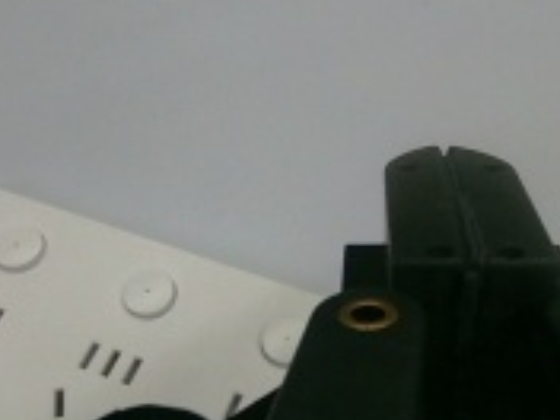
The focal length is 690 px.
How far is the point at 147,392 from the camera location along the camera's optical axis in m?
0.192

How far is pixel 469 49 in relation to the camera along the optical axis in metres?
0.308

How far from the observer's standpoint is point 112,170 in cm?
27.7

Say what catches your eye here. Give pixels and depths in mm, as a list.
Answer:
- power strip [20,319]: 206 mm

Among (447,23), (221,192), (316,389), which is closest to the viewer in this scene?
(316,389)

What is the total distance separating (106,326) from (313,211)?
0.295 feet

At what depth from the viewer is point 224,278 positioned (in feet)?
0.696

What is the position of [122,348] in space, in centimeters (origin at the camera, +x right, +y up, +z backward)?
(-4.3, -3.9, -20.0)

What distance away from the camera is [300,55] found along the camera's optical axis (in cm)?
30.9

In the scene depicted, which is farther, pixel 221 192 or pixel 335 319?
pixel 221 192

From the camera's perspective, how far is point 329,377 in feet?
0.220

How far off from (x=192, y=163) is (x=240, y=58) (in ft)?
0.195

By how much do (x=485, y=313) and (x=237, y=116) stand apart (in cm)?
21.8

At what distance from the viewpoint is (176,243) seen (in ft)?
0.844

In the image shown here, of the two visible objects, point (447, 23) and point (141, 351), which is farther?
point (447, 23)

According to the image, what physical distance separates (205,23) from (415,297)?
10.30 inches

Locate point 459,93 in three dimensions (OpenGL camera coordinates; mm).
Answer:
(78, 50, -293)

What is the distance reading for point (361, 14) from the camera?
324 millimetres
